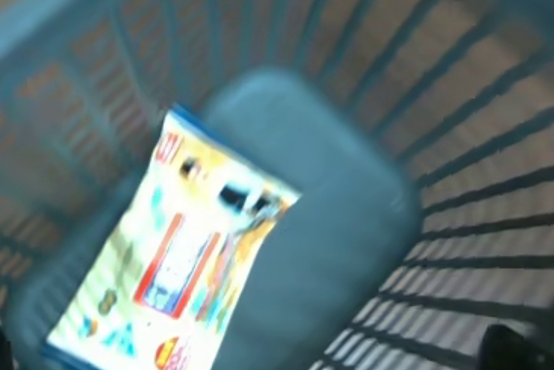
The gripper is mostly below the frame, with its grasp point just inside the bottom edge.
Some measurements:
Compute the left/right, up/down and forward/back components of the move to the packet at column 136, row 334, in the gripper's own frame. Left 3.2 inches, down 8.8 inches, forward 9.4 inches
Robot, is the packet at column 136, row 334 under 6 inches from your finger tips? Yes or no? No
